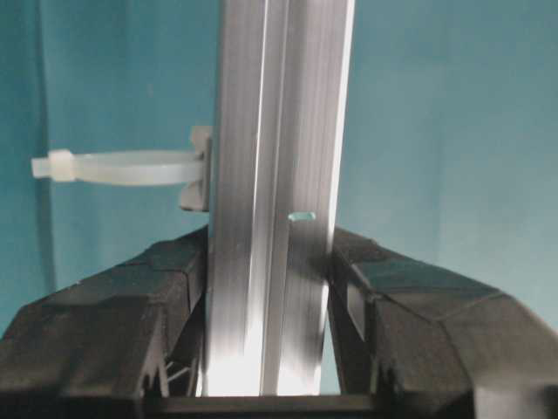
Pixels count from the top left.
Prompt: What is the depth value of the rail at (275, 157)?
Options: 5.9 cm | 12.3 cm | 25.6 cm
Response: 12.3 cm

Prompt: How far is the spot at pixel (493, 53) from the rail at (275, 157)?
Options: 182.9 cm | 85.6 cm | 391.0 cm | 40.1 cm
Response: 40.1 cm

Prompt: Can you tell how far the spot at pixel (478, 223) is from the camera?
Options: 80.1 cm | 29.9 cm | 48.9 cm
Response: 48.9 cm

